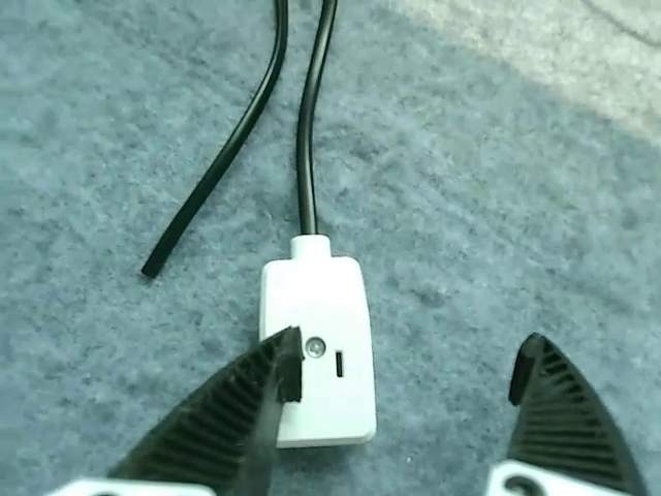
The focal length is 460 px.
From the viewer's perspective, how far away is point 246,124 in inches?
6.68

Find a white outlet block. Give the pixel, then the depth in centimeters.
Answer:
[315, 341], 13.6 centimeters

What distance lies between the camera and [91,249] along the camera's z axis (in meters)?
0.160

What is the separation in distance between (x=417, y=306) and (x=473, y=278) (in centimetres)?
2.3

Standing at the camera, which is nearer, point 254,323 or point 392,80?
point 254,323

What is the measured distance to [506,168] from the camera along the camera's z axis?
0.595 feet

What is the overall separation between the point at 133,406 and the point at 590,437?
13.2cm

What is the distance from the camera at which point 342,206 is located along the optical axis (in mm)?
173

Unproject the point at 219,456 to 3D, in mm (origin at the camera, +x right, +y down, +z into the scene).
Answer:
(-22, 38, 85)

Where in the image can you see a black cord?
[306, 156]

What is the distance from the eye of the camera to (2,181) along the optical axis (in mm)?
163

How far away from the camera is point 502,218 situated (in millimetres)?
177

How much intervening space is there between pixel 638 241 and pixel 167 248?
0.571 ft

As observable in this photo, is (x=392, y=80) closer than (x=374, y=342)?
No

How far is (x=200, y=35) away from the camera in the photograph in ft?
0.600

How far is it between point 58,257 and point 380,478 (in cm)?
13.1

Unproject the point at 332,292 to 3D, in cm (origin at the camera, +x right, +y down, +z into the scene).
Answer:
(-0.3, 1.3, 13.9)

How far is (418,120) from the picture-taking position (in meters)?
0.183
